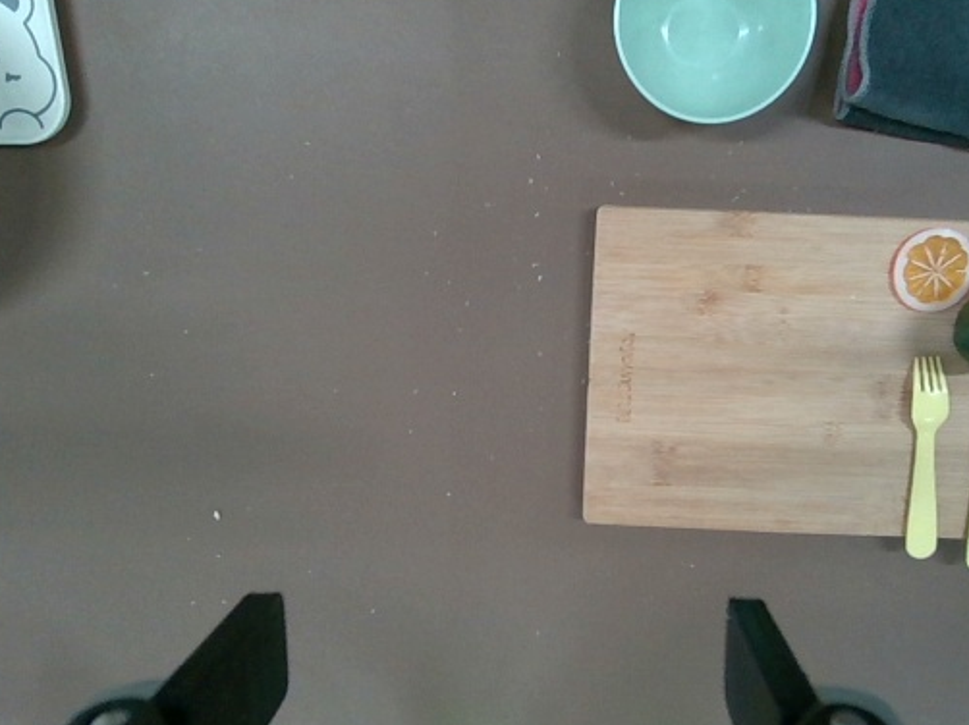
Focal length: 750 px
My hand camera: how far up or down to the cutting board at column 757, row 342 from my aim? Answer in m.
up: 0.019
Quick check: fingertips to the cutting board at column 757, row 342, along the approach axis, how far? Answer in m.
0.367
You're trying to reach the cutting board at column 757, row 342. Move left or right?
right
